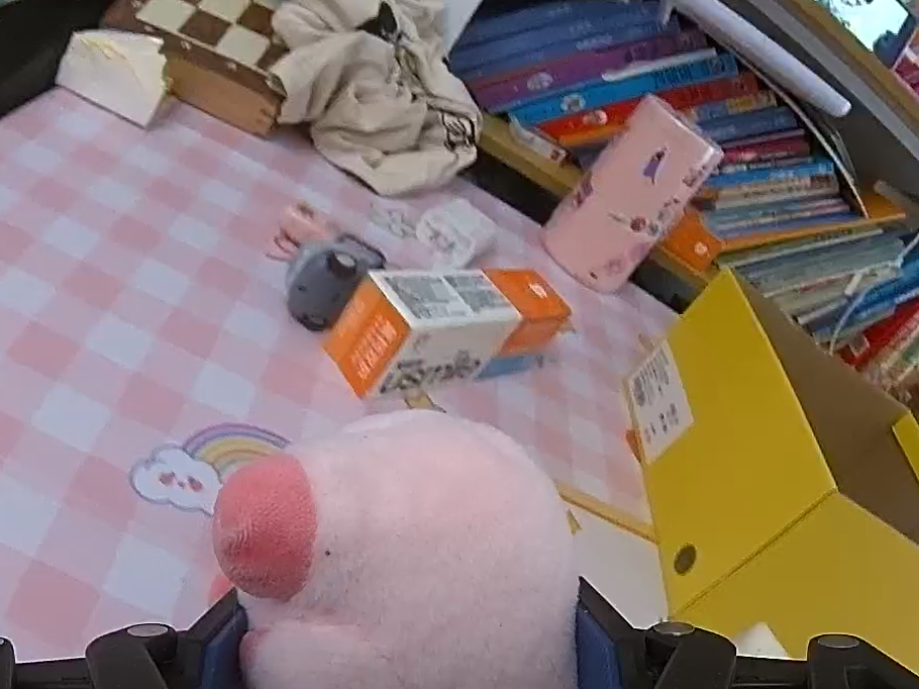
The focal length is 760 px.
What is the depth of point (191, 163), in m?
0.44
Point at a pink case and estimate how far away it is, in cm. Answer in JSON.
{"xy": [657, 164], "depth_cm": 55.2}
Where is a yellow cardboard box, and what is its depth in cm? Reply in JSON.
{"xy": [804, 506], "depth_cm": 32.4}
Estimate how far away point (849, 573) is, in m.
0.35
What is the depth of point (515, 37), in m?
0.65
